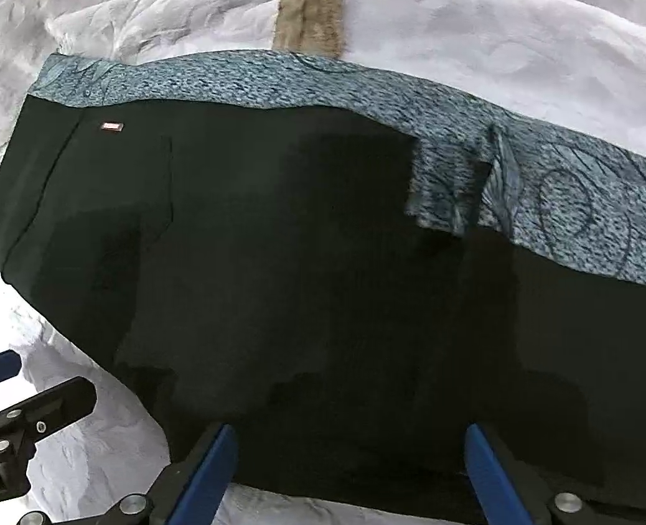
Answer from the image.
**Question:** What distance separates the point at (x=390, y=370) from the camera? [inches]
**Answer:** Approximately 5.9 inches.

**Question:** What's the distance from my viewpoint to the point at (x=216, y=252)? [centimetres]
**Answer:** Approximately 18.5 centimetres.

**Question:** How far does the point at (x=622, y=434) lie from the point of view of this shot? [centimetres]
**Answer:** Approximately 11.3 centimetres.

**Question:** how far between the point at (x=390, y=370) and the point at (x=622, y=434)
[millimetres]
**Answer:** Approximately 108 millimetres.

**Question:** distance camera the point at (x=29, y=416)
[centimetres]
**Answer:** Approximately 12.2 centimetres.

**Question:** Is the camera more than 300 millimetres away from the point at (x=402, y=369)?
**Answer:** No.

